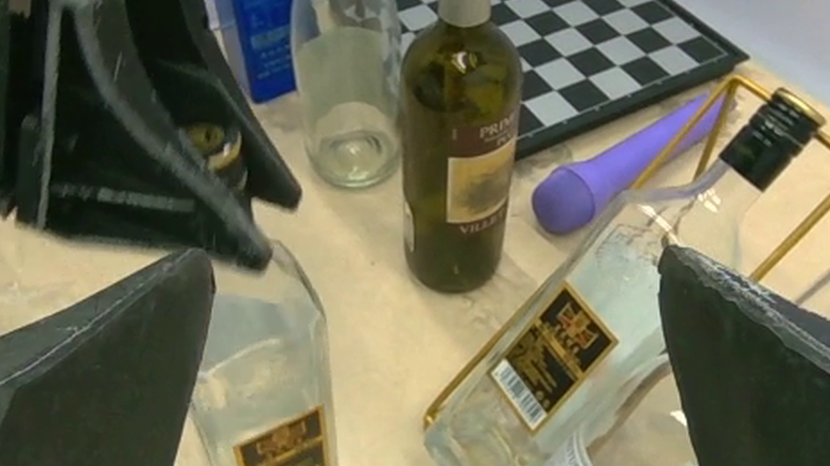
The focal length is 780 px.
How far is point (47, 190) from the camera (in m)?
0.253
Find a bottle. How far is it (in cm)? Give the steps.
Location: (463, 69)
Edges: (404, 90), (520, 90)
Size in the image = 520 - 404 = 116 px
Actual size ~ 6.8 cm
Depth = focal length * actual size / size in the image = 780 * 6.8 / 116 = 45.7 cm
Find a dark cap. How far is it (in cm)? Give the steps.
Location: (778, 131)
Edges: (741, 174), (804, 103)
Size in the image = sqrt((804 - 741)**2 + (174 - 103)**2) = 95 px
Actual size ~ 4.4 cm
Depth = focal length * actual size / size in the image = 780 * 4.4 / 95 = 36.1 cm
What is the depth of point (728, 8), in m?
0.804
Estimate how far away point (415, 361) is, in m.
0.533
